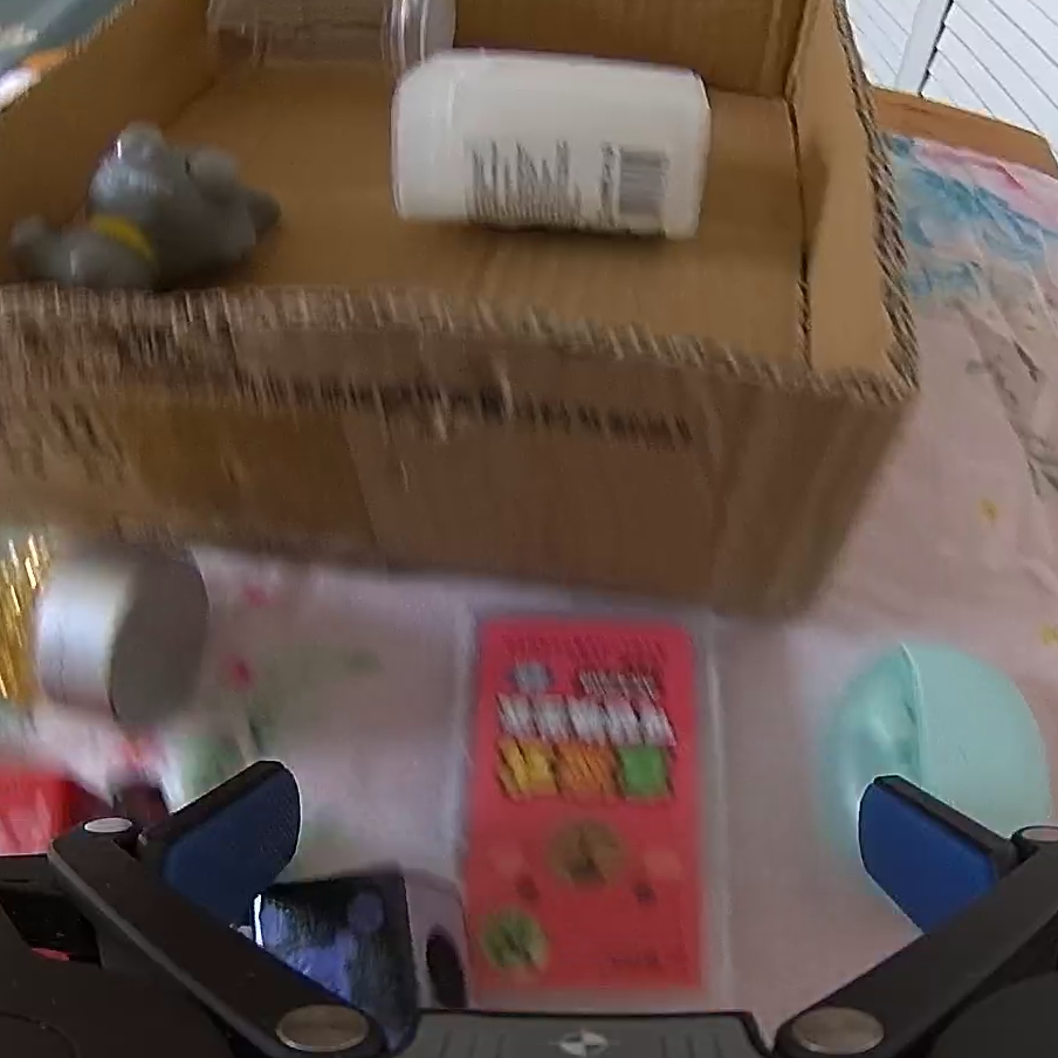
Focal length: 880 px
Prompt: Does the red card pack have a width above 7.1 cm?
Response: nope

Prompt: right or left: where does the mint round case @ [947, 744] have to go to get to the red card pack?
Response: left

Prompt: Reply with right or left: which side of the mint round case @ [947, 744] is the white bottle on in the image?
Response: left

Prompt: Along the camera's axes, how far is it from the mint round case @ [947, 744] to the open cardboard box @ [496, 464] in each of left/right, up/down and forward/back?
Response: left: 8.9 cm, up: 5.4 cm, back: 0.5 cm

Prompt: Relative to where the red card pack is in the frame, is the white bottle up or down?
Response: up

